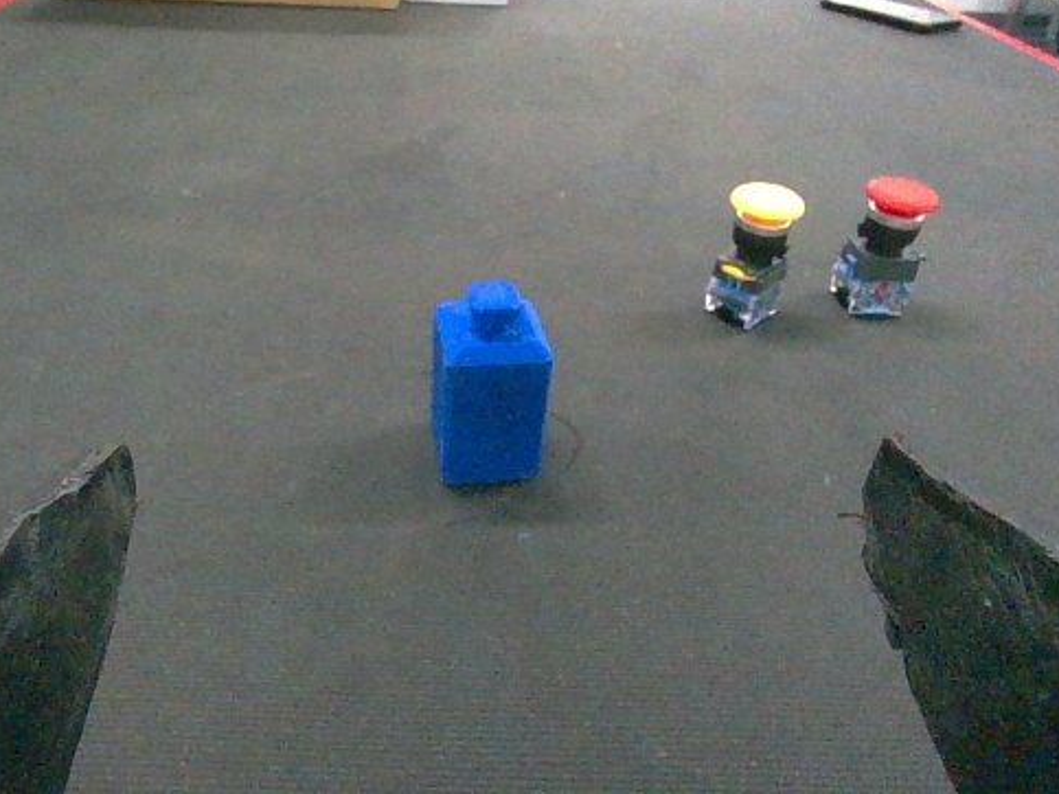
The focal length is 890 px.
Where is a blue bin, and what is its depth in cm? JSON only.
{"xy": [492, 382], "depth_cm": 37.4}
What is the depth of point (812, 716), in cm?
31.5
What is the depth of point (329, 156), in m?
0.734
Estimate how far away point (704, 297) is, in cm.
55.0
